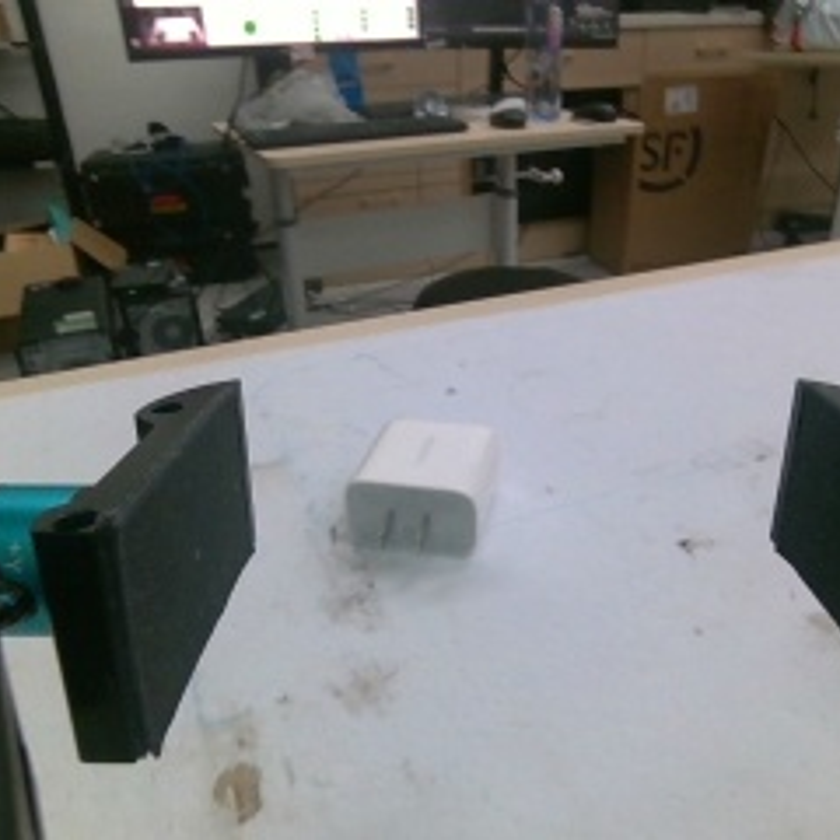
Operator: Estimate the charger's real width, not how big it looks in the image. Report lengths in centimetres. Roughly is fine. Just the number.
Robot: 5
Operator: How far off is the charger from whoever took this picture? Report lengths in centimetres. Roughly is fine. Just the number.
Robot: 26
